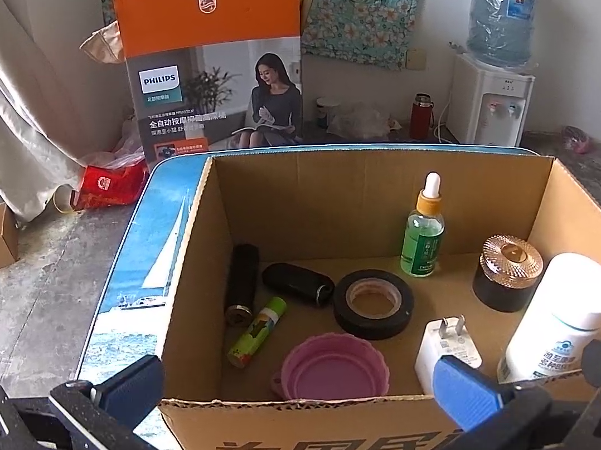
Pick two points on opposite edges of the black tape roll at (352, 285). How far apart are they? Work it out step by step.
Real span ~ 6.8 cm
Opposite edges: (333, 304), (413, 304)
Apparent span = 413 - 333 = 80 px
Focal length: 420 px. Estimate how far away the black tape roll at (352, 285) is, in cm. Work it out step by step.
Distance from the camera = focal length * real span / apparent span = 420 * 6.8 / 80 = 35.7 cm
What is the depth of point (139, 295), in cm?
38.3
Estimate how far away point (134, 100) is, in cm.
98.4
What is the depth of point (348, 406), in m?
0.174
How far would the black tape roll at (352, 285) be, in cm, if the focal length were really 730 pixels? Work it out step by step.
Distance from the camera = focal length * real span / apparent span = 730 * 6.8 / 80 = 62.0 cm
